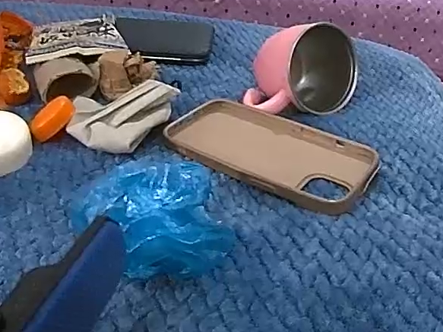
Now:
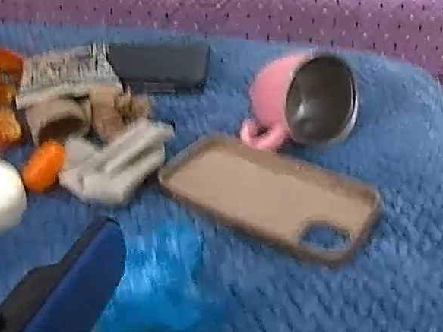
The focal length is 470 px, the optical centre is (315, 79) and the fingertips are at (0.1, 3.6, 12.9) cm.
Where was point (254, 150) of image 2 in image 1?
[257, 113]
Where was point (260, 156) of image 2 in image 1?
[262, 118]
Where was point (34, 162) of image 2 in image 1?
[42, 115]
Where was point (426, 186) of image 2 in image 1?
[422, 152]
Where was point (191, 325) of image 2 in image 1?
[195, 260]
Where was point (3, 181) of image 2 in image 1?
[11, 128]
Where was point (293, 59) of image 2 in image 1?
[296, 29]
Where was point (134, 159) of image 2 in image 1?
[141, 113]
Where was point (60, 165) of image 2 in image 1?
[68, 118]
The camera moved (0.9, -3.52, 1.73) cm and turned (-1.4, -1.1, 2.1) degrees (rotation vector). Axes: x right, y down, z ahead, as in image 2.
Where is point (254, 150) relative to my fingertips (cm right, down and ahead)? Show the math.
In image 1: (257, 113)
Lens distortion: small
Corrected for the turn = (257, 113) rotated by (1.4, 1.1, -2.1) degrees = (267, 103)
Parallax in y = 103 - 150 = -47 px
Pixels from centre = 103 - 79 = 24 px
Depth = (focal length · move down - pixels from centre · move ahead) / parallax = (470 · (-3.52) - 24 · 1.73) / (-47) = (-1654.4 - 41.52) / (-47) = -1695.92 / (-47) = 36.1 cm
Right of the camera ≈ -4.7 cm
Down from the camera ≈ 5.6 cm
From the fingertips = (right, down, depth) - fingertips = (-4.7, 5.6, 36.1) - (0.1, 3.6, 12.9) = (-4.8, 2.0, 23.2) cm
Between the fingers? no
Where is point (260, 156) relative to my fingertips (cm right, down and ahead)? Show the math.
In image 1: (262, 118)
Lens distortion: small
Corrected for the turn = (262, 118) rotated by (1.4, 1.1, -2.1) degrees = (272, 108)
Parallax in y = 108 - 156 = -48 px
Pixels from centre = 108 - 79 = 29 px
Depth = (focal length · move down - pixels from centre · move ahead) / parallax = (470 · (-3.52) - 29 · 1.73) / (-48) = (-1654.4 - 50.17) / (-48) = -1704.57 / (-48) = 35.5 cm
Right of the camera = (x - centre x) · depth / focal length = (260 - 315) · 35.5 / 470 = -4.2 cm
Down from the camera = (y - centre y) · depth / focal length = (156 - 79) · 35.5 / 470 = 5.8 cm
From the fingertips = (right, down, depth) - fingertips = (-4.2, 5.8, 35.5) - (0.1, 3.6, 12.9) = (-4.3, 2.2, 22.6) cm
Between the fingers? no
